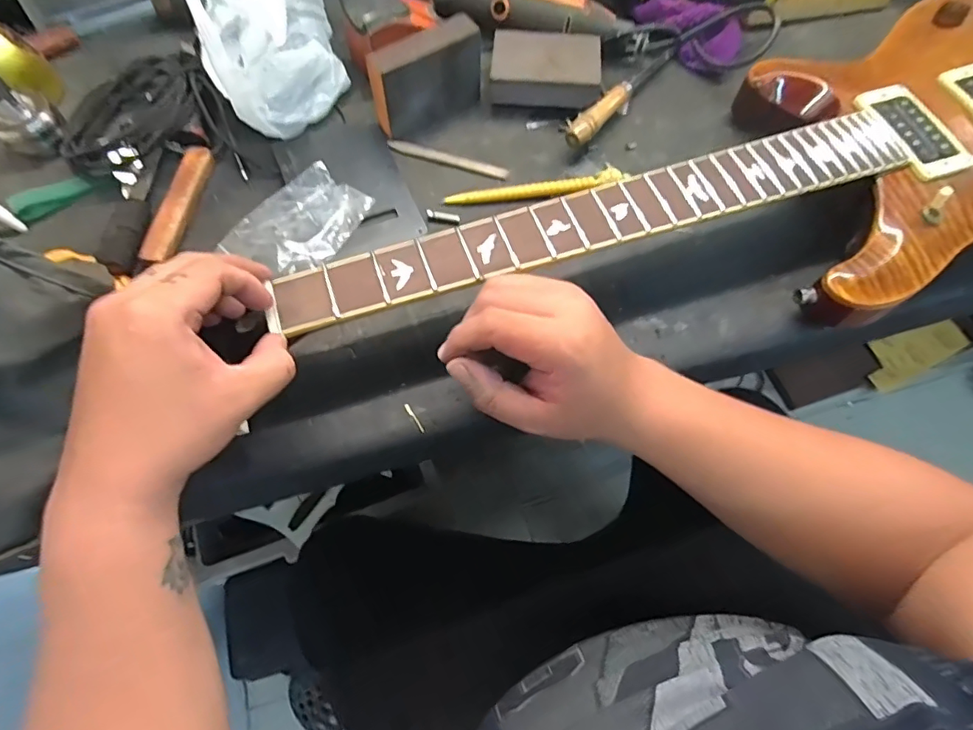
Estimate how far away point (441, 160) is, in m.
0.465
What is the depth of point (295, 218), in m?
0.416
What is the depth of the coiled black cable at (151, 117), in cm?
45.6
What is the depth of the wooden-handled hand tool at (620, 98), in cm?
48.7
